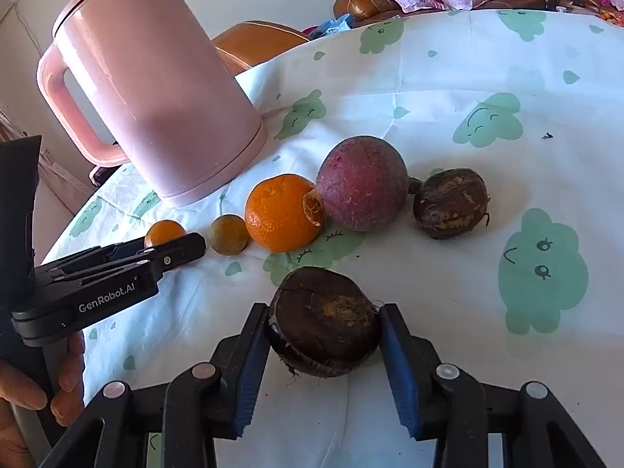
The small dark round fruit at (323, 326) — how wide is it in reality? I need it in m. A rough figure will do. Just the number. -> 0.04
